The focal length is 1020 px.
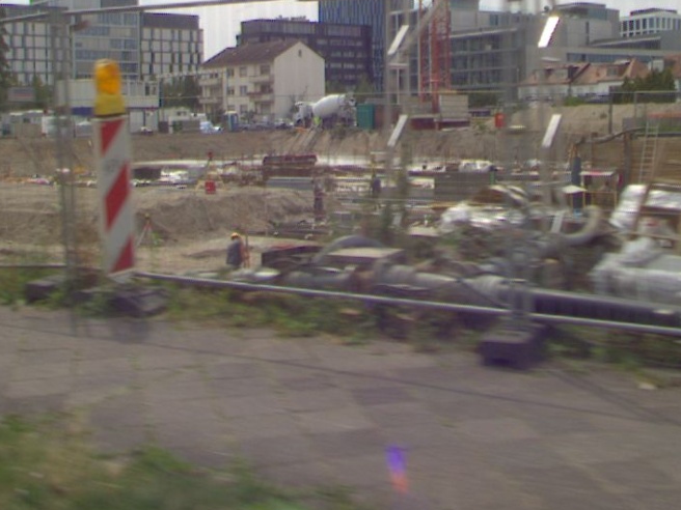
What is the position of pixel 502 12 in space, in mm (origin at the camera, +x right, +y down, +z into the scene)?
(871, -1248, 5361)

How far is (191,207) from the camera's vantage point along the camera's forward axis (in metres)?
38.1

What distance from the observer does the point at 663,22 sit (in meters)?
4.86

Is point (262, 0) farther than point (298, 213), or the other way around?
point (298, 213)

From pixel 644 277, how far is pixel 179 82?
10.3ft

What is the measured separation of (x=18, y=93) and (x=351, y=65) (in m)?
2.77

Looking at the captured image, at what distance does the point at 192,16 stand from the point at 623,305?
321 cm

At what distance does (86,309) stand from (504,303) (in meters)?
2.81

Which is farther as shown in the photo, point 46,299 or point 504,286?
point 46,299

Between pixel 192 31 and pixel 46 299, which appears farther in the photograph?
pixel 46 299

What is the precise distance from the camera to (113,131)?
6850 mm

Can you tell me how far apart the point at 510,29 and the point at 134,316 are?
10.0 feet

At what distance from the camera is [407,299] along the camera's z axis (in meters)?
6.15

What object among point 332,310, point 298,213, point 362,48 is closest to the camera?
point 362,48

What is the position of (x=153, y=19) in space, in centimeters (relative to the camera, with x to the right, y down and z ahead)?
(-123, -150, 656)

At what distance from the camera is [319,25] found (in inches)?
235

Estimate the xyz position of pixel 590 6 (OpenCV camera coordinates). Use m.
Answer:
(1.29, -1.24, 5.19)

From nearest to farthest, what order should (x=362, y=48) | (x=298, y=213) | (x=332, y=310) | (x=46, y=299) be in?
1. (x=362, y=48)
2. (x=332, y=310)
3. (x=46, y=299)
4. (x=298, y=213)

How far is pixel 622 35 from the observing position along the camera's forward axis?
201 inches

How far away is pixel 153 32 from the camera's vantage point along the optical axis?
260 inches

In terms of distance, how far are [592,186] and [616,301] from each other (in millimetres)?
35535

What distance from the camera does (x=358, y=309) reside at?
6.30 metres

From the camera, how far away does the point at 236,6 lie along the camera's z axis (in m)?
6.17
